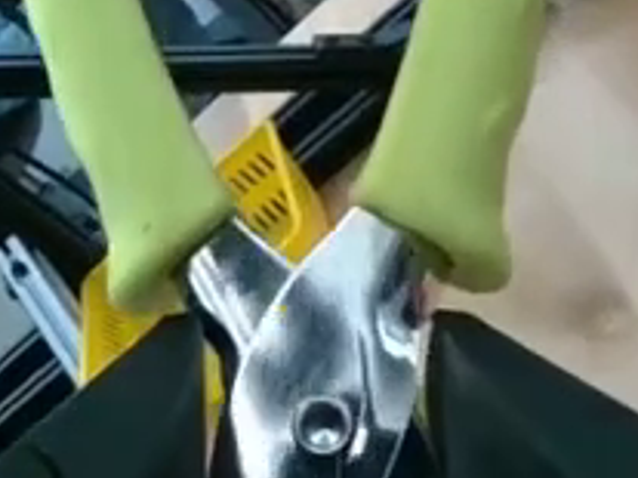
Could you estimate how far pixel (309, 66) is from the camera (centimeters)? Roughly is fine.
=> 54 cm
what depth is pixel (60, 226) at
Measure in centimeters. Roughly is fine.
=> 57 cm
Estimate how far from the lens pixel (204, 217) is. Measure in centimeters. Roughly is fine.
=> 11 cm
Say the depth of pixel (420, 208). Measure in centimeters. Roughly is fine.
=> 10 cm
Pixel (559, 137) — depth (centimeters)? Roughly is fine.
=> 47 cm
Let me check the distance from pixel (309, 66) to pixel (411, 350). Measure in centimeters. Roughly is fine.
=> 45 cm
